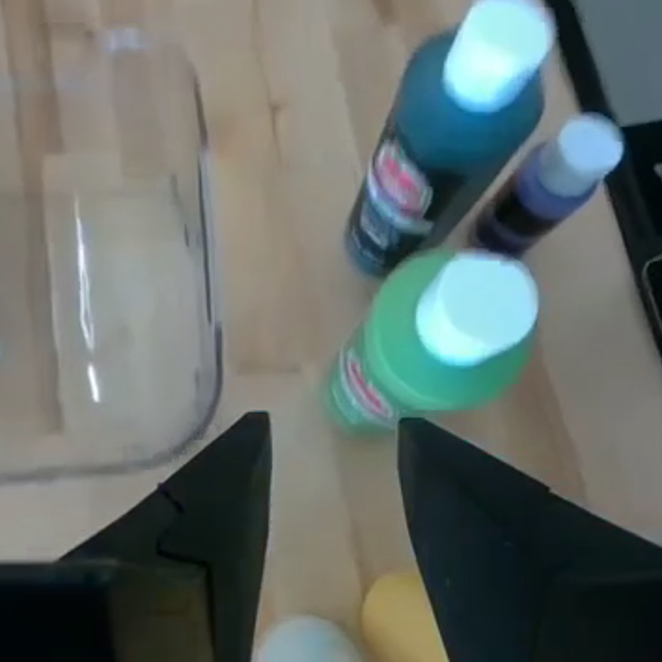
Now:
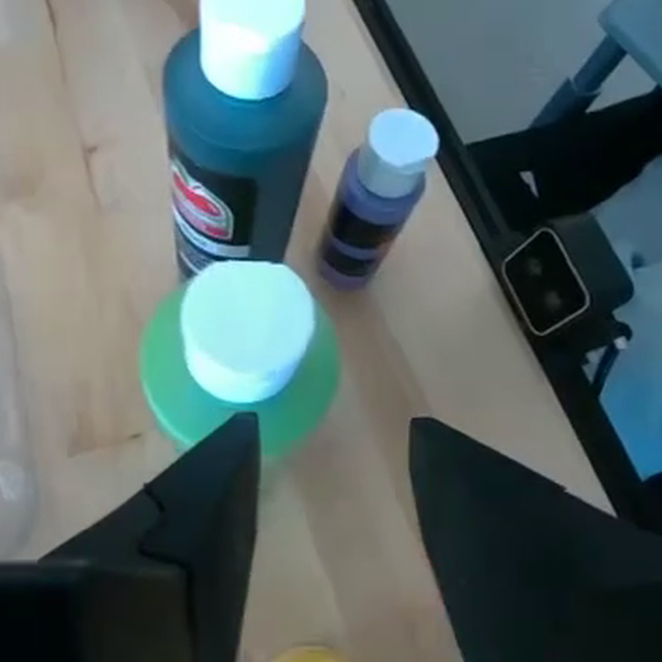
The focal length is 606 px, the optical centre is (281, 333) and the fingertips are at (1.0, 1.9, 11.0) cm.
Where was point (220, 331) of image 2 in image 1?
[465, 311]
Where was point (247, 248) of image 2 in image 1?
[431, 225]
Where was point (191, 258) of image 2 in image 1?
[373, 225]
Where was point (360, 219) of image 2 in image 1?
[527, 210]
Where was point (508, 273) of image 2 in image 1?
[648, 274]
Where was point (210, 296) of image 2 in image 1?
[460, 284]
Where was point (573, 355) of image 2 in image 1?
out of view
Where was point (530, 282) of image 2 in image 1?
out of view
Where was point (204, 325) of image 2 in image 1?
[455, 303]
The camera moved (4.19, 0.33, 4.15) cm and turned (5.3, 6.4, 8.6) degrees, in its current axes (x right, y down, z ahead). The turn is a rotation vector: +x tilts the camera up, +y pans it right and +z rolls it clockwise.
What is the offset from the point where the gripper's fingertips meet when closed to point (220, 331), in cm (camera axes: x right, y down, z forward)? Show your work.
Same point in image 1: (465, 311)
Lens distortion: small
With the camera's turn undone = (465, 311) rotated by (-5.3, -6.4, -8.6) degrees = (392, 345)
Parallax in x = 392 - 220 = 172 px
Pixels from centre = 392 - 281 = 111 px
Depth = (focal length × move right - pixels from centre × move ahead) / parallax = (606 × 4.19 - 111 × 4.15) / 172 = (2539.14 - 460.65) / 172 = 2078.49 / 172 = 12.1 cm
Right of the camera = (x - centre x) × depth / focal length = (220 - 281) × 12.1 / 606 = -1.2 cm
Down from the camera = (y - centre y) × depth / focal length = (331 - 333) × 12.1 / 606 = 0.0 cm
Offset = (right, down, depth) - fingertips = (-1.2, 0.0, 12.1) - (1.0, 1.9, 11.0) = (-2.2, -1.9, 1.1) cm
If I closed now, would that point be between the fingertips? no
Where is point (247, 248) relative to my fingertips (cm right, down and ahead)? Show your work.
Same point in image 1: (431, 225)
Lens distortion: small
With the camera's turn undone = (431, 225) rotated by (-5.3, -6.4, -8.6) degrees = (347, 268)
Parallax in x = 347 - 247 = 100 px
Pixels from centre = 347 - 281 = 66 px
Depth = (focal length × move right - pixels from centre × move ahead) / parallax = (606 × 4.19 - 66 × 4.15) / 100 = (2539.14 - 273.9) / 100 = 2265.24 / 100 = 22.7 cm
Right of the camera = (x - centre x) × depth / focal length = (247 - 281) × 22.7 / 606 = -1.3 cm
Down from the camera = (y - centre y) × depth / focal length = (248 - 333) × 22.7 / 606 = -3.2 cm
Offset = (right, down, depth) - fingertips = (-1.3, -3.2, 22.7) - (1.0, 1.9, 11.0) = (-2.3, -5.1, 11.7) cm
If I closed now, would that point be between the fingertips? no
